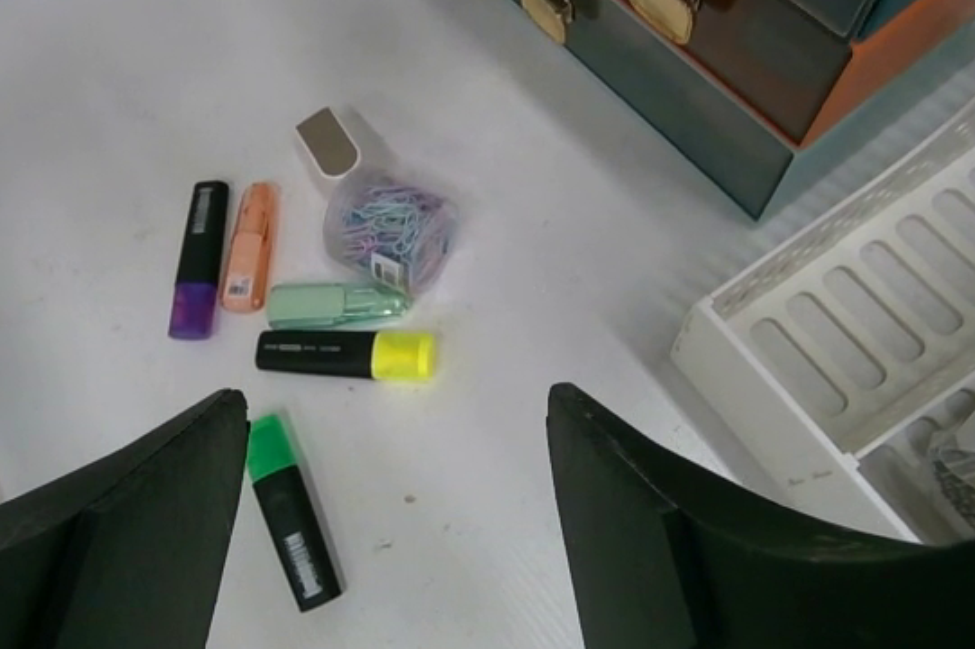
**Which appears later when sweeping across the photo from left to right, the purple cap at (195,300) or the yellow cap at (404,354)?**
The yellow cap

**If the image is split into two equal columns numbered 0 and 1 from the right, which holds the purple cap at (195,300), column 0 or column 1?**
Column 1

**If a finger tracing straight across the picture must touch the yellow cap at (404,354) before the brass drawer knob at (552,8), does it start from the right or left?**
Left

